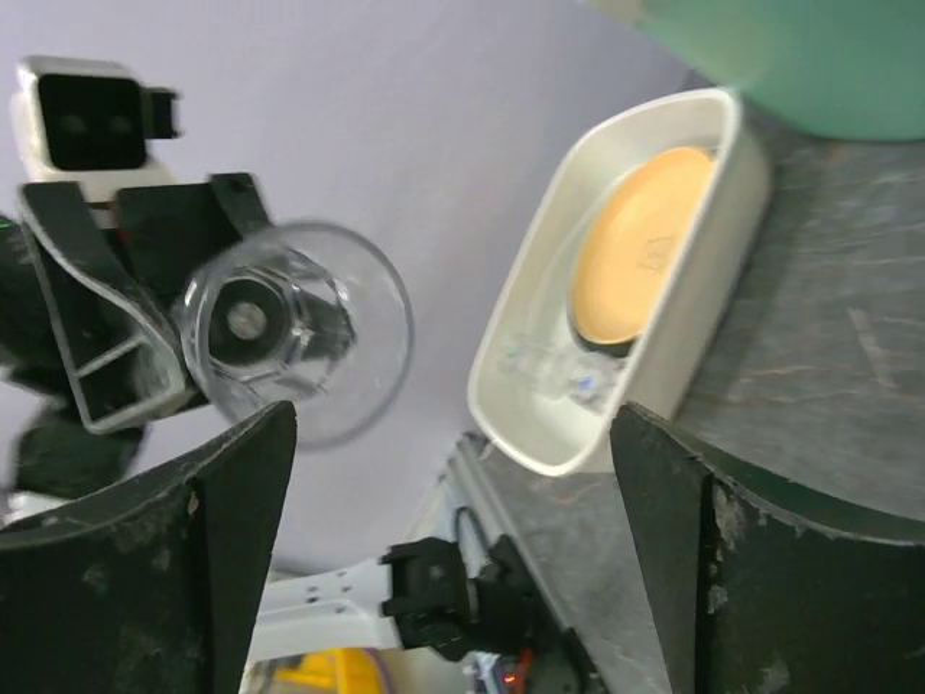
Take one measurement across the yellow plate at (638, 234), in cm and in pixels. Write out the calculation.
Actual size ≈ 20.5 cm
Opposite edges: (586, 345), (676, 149)
Apparent size = √((676 − 586)² + (345 − 149)²) = 216 px
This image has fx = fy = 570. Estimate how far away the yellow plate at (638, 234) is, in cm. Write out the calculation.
Depth = focal length × actual size / apparent size = 570 × 20.5 / 216 = 54.1 cm
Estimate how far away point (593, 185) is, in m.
0.667
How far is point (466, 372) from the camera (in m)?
0.794
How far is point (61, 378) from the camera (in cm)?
30.3
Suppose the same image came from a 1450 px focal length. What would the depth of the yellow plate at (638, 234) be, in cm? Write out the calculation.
Depth = focal length × actual size / apparent size = 1450 × 20.5 / 216 = 137.6 cm
